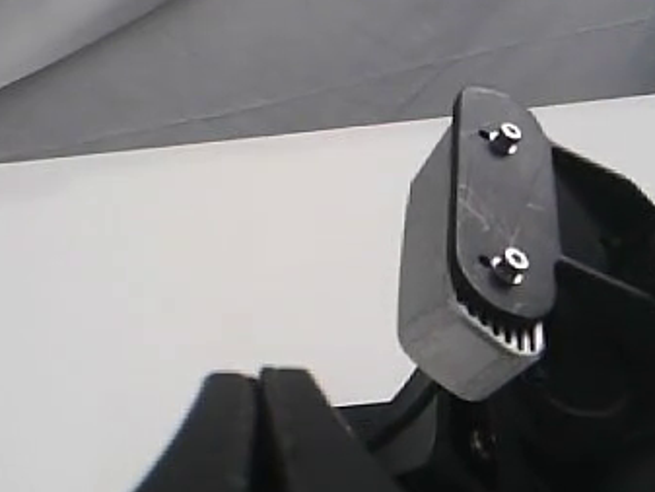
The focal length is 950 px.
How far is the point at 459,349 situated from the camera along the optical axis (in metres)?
0.19

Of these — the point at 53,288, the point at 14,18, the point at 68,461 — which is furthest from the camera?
the point at 14,18

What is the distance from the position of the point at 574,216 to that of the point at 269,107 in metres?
0.85

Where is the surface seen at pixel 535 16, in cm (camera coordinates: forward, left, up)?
(111.7, -23.7, 26.3)

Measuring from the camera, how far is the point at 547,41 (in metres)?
1.13

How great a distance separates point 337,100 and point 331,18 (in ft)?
0.32

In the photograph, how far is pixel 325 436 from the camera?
0.10m

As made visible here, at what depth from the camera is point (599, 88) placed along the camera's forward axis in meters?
1.18

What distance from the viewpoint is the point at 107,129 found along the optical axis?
41.40 inches

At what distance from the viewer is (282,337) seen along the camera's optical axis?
1.512 ft

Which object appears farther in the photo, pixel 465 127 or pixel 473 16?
pixel 473 16

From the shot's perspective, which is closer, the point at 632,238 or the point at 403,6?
the point at 632,238

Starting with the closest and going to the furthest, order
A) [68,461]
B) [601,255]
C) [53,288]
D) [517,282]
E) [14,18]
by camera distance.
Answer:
[517,282]
[601,255]
[68,461]
[53,288]
[14,18]

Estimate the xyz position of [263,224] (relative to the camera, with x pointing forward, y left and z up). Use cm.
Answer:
(54.3, 3.7, 1.2)

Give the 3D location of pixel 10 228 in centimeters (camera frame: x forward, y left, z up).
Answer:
(53.9, 18.2, 1.0)

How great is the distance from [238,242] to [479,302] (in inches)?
13.59

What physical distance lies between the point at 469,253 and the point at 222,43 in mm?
878

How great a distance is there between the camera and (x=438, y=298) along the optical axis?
0.19 meters

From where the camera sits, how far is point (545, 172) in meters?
0.23

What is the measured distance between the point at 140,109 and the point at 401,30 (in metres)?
0.31

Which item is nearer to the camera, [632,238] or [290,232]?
[632,238]

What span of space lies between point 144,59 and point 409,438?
2.657 ft

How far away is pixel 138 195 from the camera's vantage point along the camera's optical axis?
0.57 metres
